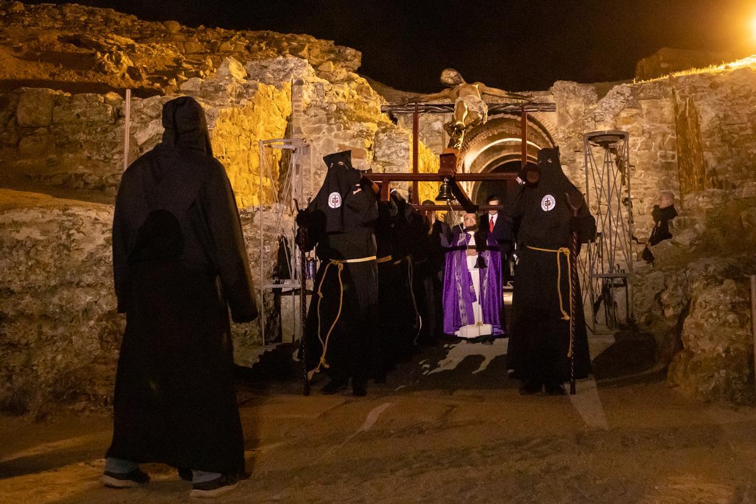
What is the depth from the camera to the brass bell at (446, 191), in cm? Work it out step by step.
Opposite edges: (445, 178), (445, 201)
Actual size across the line of sight ~ 27.2 cm
Size in the image = 201 - 178 = 23 px
Focal length ~ 650 px
Distance = focal length * actual size / size in the image = 650 * 27.2 / 23 = 768.7 cm
